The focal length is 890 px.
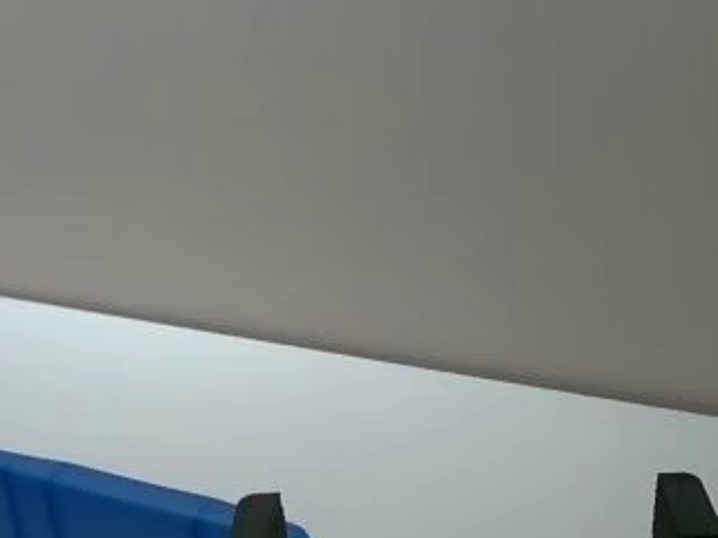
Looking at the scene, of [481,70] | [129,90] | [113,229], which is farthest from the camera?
[113,229]

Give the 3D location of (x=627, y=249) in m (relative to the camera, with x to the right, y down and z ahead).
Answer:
(0.167, -0.012, 0.538)

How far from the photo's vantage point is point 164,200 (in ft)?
2.145

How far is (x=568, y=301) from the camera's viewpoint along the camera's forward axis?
0.566m

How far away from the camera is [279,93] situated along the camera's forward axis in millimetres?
588

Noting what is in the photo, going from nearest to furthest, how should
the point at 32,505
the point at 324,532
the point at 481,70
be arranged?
the point at 32,505, the point at 324,532, the point at 481,70

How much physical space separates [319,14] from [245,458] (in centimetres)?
27.5

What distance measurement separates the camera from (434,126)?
557mm

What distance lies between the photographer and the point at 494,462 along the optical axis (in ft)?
1.669

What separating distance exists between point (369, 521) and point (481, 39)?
0.285m

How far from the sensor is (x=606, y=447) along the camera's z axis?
518 millimetres

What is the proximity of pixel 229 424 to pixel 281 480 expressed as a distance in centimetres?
6.7

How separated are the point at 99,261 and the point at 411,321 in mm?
252

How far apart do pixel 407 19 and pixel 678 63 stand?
16.3cm

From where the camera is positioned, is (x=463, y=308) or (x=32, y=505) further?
(x=463, y=308)

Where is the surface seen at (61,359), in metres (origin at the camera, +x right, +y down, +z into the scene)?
(-0.205, 0.063, 0.635)

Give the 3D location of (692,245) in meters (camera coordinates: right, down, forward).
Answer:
(0.203, -0.014, 0.521)

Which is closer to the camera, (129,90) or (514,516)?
(514,516)

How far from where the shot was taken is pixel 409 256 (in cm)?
59.8

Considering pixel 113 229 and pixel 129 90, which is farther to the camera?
pixel 113 229

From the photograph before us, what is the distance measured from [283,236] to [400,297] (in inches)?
3.65

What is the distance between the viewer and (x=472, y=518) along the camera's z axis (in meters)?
0.464

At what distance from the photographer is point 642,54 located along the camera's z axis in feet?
1.613
